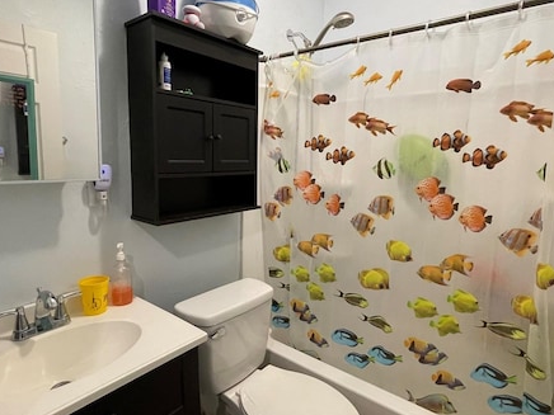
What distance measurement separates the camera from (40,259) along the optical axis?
3.51ft

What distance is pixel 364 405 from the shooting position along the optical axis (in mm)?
1428

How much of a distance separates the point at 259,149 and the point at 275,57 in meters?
0.45

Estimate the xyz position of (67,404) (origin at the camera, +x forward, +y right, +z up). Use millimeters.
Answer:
(749, -460, -432)

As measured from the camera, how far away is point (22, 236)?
3.37 feet

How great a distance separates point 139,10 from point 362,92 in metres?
0.92

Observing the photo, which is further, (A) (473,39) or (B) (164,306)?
(B) (164,306)

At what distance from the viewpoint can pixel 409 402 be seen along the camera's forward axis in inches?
55.2

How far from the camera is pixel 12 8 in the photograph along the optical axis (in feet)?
3.08

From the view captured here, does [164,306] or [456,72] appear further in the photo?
[164,306]

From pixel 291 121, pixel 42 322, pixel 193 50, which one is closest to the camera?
pixel 42 322

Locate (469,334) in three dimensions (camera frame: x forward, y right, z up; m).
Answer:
(1.28, 0.72, -0.48)

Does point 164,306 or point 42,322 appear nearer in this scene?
point 42,322

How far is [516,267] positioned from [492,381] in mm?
457

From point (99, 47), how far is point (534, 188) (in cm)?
153

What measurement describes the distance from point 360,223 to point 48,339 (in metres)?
1.19

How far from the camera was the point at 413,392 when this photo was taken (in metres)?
1.43

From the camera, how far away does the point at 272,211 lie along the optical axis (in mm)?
1783

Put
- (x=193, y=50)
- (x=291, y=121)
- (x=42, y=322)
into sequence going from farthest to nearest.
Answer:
(x=291, y=121) > (x=193, y=50) > (x=42, y=322)

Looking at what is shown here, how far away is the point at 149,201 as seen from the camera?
1.21 metres

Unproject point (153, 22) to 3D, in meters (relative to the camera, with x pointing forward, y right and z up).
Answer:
(1.10, -0.41, 0.61)

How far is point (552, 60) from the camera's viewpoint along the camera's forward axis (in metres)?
1.05

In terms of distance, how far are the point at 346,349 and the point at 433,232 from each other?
711mm
